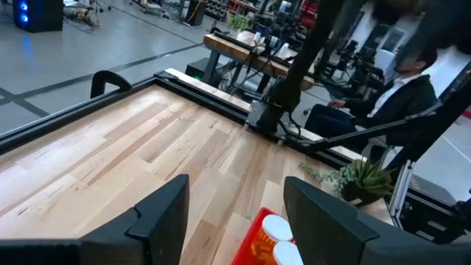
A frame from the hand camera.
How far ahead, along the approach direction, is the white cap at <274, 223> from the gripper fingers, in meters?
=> 0.216 m
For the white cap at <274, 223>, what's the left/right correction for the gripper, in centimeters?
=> 7.2 cm to the right
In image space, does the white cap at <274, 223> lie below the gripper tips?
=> yes
